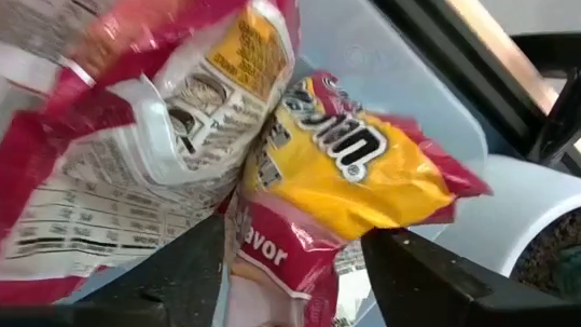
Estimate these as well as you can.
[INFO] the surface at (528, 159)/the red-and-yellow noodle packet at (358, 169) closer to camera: the red-and-yellow noodle packet at (358, 169)
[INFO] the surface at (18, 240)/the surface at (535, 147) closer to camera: the surface at (18, 240)
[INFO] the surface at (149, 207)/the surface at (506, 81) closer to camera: the surface at (149, 207)
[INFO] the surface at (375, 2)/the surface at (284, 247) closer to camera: the surface at (284, 247)
